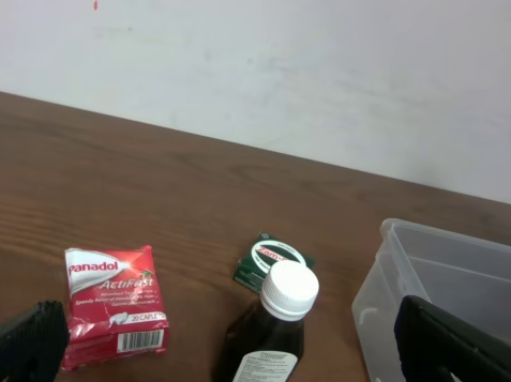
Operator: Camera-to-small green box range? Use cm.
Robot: 34.8cm
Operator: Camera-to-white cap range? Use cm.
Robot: 19.5cm
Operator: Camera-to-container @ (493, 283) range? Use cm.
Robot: 32.2cm
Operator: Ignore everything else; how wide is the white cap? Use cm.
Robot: 2.9cm
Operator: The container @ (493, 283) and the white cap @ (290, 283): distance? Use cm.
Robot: 25.2cm
